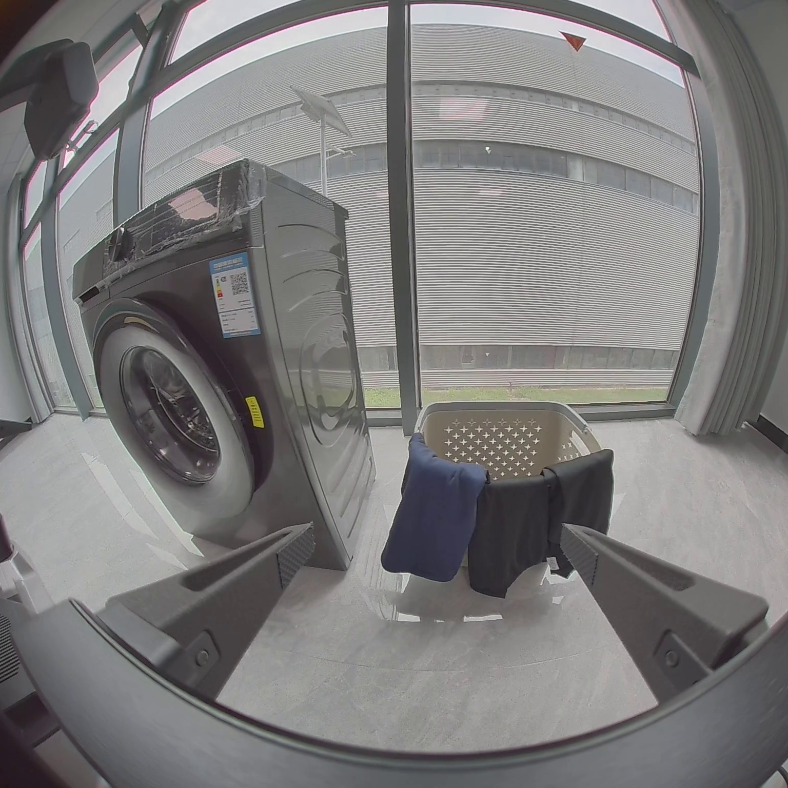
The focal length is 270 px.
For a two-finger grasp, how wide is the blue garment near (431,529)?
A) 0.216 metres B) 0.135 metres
B) 0.135 metres
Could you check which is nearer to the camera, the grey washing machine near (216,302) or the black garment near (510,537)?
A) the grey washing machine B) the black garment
A) the grey washing machine
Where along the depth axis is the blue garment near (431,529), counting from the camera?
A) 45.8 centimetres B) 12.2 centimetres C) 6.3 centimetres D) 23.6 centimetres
A) 45.8 centimetres
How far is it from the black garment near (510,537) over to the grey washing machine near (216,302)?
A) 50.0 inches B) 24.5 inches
B) 24.5 inches
